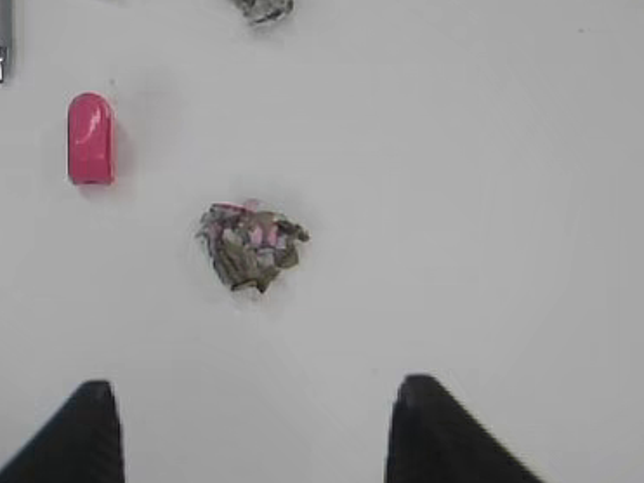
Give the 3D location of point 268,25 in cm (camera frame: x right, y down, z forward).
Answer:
(-2.7, -10.8, 42.4)

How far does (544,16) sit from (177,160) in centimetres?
20.3

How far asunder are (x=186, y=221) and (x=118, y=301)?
0.049 meters

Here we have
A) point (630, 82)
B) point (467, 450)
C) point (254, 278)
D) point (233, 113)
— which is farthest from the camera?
point (630, 82)

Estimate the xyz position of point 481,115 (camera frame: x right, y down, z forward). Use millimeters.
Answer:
(79, -63, 432)

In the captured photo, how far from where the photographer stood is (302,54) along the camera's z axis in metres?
0.423

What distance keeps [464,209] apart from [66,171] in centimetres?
19.2

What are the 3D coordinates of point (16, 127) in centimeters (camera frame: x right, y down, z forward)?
(-14.4, -5.4, 39.3)

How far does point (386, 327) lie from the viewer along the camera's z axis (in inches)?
15.92

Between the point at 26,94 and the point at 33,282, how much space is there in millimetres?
90

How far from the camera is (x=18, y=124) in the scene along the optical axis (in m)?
0.394

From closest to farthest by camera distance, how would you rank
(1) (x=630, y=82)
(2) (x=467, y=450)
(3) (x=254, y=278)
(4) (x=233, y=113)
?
(2) (x=467, y=450) → (3) (x=254, y=278) → (4) (x=233, y=113) → (1) (x=630, y=82)

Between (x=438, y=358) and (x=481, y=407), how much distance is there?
0.097 ft

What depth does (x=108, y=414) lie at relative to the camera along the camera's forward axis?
0.343 ft

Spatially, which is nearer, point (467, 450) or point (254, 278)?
point (467, 450)

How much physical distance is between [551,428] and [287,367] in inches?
4.97

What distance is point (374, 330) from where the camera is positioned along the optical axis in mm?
403

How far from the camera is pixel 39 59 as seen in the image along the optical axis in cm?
40.1

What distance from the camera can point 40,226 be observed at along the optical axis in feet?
1.269

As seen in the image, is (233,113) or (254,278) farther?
(233,113)

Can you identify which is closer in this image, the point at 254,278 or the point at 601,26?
the point at 254,278

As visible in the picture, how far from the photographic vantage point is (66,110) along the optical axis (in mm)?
399

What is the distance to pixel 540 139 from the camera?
43.4cm
